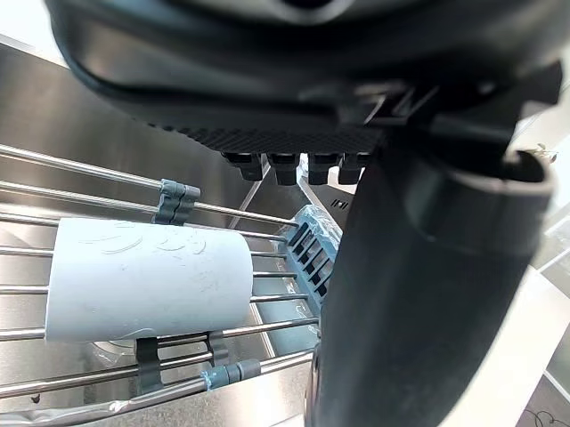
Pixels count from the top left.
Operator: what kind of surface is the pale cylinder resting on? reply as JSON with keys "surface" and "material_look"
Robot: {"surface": "rack of parallel bars", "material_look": "shiny metal"}
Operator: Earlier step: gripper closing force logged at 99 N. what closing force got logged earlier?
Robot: The logged closing force was 99 N.
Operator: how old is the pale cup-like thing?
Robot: can't tell from a photo
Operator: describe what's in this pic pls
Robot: A pale, cup-like cylinder lies on its side on a metal bar rack with grey-blue clips and a slotted blue-grey piece, with dark gripper parts close to the camera.
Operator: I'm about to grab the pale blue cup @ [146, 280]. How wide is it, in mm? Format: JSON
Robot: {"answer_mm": 77}
